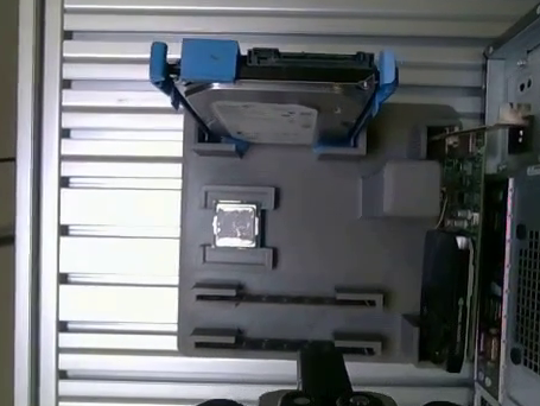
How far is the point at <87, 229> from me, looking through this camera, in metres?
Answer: I'd estimate 0.385 m.
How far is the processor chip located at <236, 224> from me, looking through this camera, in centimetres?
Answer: It's 35.8 cm away.
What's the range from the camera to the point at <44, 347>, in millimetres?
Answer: Somewhere near 382 mm.
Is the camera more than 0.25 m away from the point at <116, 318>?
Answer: yes
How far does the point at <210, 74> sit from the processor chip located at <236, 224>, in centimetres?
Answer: roughly 15.7 cm
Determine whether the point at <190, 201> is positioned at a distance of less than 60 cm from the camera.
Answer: yes
